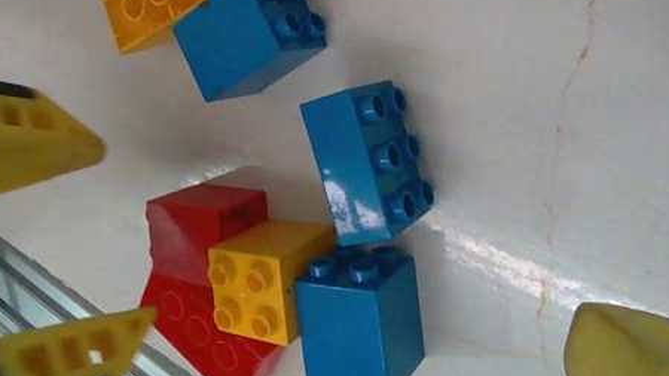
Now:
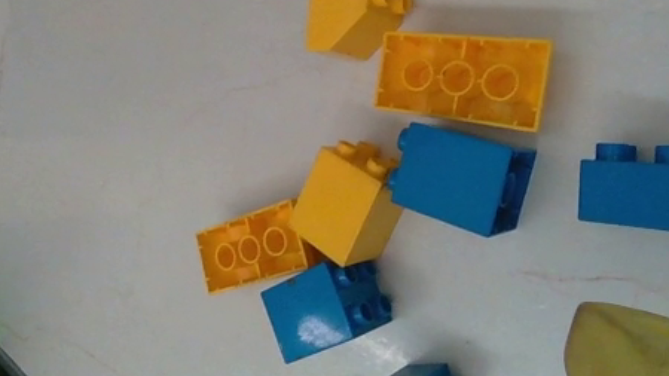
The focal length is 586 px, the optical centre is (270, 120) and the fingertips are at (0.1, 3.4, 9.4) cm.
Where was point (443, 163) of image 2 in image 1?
out of view
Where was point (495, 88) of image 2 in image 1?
out of view
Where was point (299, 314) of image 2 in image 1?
[217, 39]
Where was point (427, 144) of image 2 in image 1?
out of view
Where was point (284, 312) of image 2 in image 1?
[200, 42]
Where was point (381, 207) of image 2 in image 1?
out of view
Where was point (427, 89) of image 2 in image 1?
out of view
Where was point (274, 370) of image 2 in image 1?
[195, 113]
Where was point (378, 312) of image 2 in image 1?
[308, 30]
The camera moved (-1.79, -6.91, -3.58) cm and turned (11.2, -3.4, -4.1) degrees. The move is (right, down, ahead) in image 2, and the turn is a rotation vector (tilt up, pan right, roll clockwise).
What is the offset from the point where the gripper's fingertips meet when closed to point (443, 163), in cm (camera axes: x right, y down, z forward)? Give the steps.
Match in image 1: out of view, so can't triangulate
Depth ~ 20.8 cm
Right of the camera = (x - centre x) * depth / focal length = (443 - 270) * 20.8 / 586 = 6.1 cm
Down from the camera = (y - centre y) * depth / focal length = (163 - 120) * 20.8 / 586 = 1.5 cm
From the fingertips = (right, down, depth) - fingertips = (6.1, 1.5, 20.8) - (0.1, 3.4, 9.4) = (6.0, -1.9, 11.4) cm
Would closing now pinch that exact spot? no
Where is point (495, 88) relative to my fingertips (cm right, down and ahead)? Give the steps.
Match in image 1: out of view, so can't triangulate
Depth ~ 21.0 cm
Right of the camera = (x - centre x) * depth / focal length = (495 - 270) * 21.0 / 586 = 8.1 cm
Down from the camera = (y - centre y) * depth / focal length = (88 - 120) * 21.0 / 586 = -1.1 cm
From the fingertips = (right, down, depth) - fingertips = (8.1, -1.1, 21.0) - (0.1, 3.4, 9.4) = (8.0, -4.5, 11.6) cm
Would closing now pinch that exact spot? no
